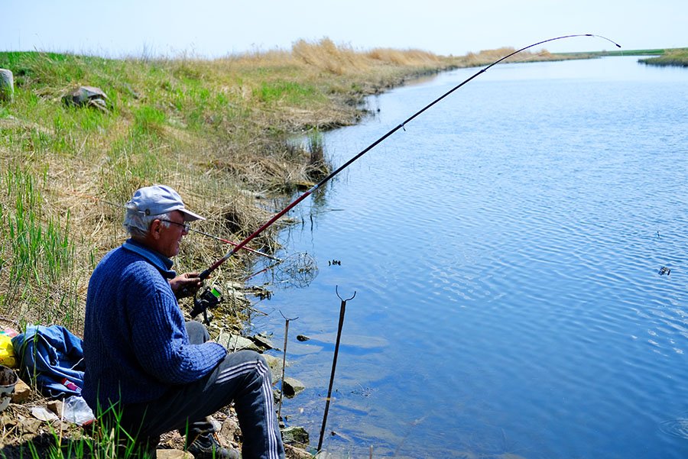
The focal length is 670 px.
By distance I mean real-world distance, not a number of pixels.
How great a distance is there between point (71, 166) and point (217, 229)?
158cm

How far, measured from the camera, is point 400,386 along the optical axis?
4.79m

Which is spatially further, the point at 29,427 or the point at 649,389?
the point at 649,389

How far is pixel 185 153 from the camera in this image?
943 centimetres

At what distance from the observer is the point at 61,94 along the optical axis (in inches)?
459

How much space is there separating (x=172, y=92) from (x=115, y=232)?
9.74 metres

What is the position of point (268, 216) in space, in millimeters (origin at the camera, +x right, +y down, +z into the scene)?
(-891, -154, 7910)

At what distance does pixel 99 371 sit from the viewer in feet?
8.47

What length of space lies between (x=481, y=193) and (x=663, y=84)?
767 inches

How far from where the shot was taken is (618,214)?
852cm

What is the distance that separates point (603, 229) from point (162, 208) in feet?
21.4

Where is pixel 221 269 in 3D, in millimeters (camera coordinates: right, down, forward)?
(-1170, 386, 6375)

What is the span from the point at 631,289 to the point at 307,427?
3.57 meters

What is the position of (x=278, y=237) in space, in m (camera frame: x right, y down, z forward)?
(-0.80, 0.09, 8.23)

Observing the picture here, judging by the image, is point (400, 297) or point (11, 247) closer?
point (11, 247)

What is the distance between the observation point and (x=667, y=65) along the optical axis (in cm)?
3850

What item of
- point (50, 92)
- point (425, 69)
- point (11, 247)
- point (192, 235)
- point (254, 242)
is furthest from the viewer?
point (425, 69)

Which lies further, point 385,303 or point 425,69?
point 425,69

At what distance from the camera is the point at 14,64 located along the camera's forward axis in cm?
1355

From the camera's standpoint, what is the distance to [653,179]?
10.4m

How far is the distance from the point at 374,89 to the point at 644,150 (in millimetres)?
17322

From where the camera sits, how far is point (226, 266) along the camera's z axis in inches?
261

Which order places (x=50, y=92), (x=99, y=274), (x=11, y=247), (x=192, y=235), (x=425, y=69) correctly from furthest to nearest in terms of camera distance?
(x=425, y=69), (x=50, y=92), (x=192, y=235), (x=11, y=247), (x=99, y=274)
